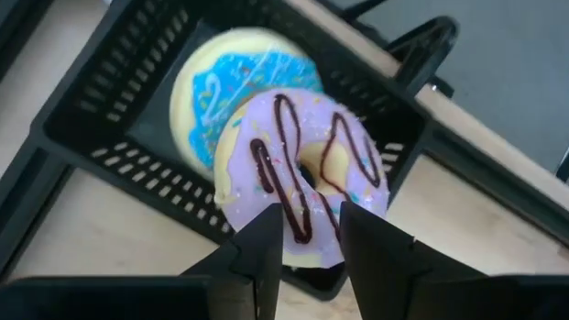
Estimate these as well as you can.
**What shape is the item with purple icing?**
It is round with a hole in the middle, like a ring.

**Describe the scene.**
A black slotted basket holds two iced donuts, one with purple icing and dark drizzle and one with blue icing. The purple one lies partly over the blue one. Black gripper fingers reach in from the bottom, and the basket rests over a pale surface with a grey area at the upper right.

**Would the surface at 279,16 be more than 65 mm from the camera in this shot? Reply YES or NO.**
YES

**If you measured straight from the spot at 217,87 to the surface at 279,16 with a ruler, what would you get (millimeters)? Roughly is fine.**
47 mm

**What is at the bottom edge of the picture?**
Black gripper fingers

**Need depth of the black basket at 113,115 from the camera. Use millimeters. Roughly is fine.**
160 mm

